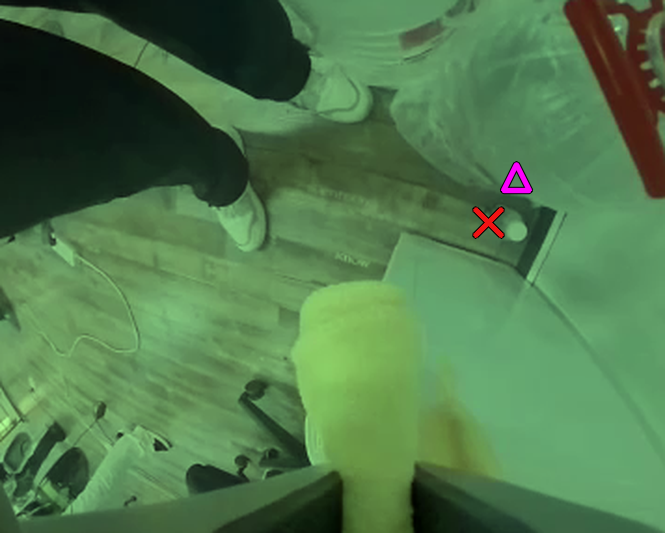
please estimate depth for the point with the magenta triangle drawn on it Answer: approx. 24.6 cm
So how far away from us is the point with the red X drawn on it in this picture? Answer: approx. 50.6 cm
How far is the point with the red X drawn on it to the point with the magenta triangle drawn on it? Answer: approx. 28.7 cm
